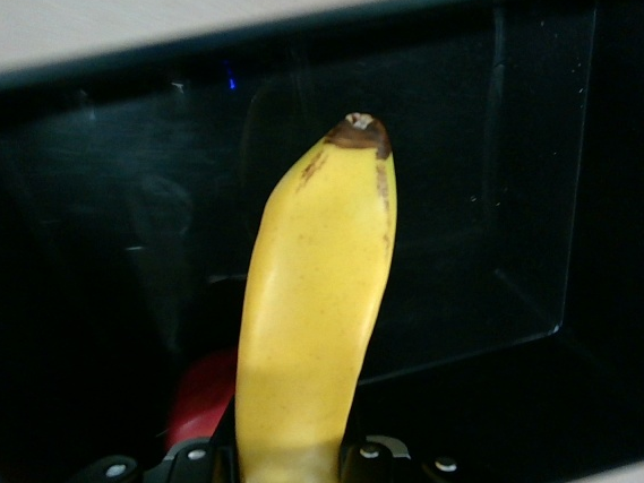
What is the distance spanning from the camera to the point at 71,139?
20.7 centimetres

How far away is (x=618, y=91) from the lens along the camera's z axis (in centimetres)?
23.0

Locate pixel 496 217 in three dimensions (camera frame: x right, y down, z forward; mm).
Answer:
(106, -14, 267)

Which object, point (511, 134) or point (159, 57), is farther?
point (511, 134)

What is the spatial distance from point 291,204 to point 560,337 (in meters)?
0.290

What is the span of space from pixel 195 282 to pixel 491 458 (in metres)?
0.202

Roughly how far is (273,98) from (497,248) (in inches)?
6.53

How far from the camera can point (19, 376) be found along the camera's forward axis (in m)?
0.184

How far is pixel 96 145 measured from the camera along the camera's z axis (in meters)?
0.210

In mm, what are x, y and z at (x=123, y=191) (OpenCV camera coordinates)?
(-100, -25, 222)

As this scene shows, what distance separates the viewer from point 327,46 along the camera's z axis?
210 mm

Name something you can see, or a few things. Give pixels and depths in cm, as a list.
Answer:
- banana (309,316): 10.6 cm

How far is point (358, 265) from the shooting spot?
0.337 ft

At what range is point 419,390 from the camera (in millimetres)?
298

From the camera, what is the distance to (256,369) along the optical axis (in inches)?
4.45

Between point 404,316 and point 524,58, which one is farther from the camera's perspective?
point 404,316

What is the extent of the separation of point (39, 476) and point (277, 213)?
0.172 m

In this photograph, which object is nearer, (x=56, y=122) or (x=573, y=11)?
(x=56, y=122)
